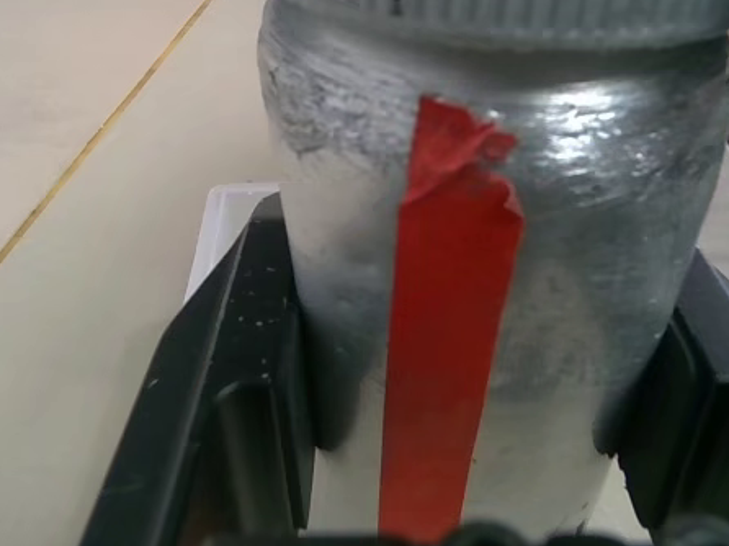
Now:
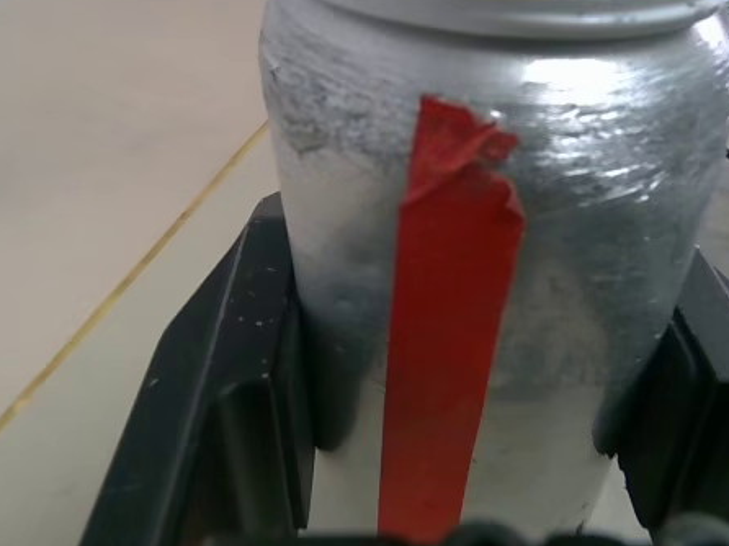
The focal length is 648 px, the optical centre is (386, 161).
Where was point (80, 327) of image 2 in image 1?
out of view
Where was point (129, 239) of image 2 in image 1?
[3, 216]
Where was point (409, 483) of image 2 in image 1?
on the gripper
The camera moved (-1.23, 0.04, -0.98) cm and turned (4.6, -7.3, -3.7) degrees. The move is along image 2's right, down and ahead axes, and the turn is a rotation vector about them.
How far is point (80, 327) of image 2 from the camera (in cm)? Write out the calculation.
Match in image 1: out of view, so can't triangulate
Depth ~ 27.7 cm
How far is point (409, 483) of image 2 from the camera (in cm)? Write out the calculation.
Match in image 1: it moves with the camera, so can't triangulate
Depth ~ 6.7 cm
